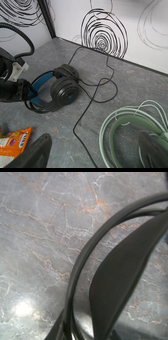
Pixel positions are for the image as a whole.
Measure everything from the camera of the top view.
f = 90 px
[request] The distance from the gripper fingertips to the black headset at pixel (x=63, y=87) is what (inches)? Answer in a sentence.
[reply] The straight-line distance between the gripper tips and the black headset at pixel (x=63, y=87) is 9.4 inches.
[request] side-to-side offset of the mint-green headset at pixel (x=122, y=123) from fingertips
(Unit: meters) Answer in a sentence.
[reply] The horizontal offset in the image from the tool tip to the mint-green headset at pixel (x=122, y=123) is 0.090 meters to the right.
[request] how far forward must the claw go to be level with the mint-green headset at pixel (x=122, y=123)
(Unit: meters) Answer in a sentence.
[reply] Ignoring sideways offset, the mint-green headset at pixel (x=122, y=123) is ahead of the fingertips along the gripper's pointing direction by 0.150 meters.
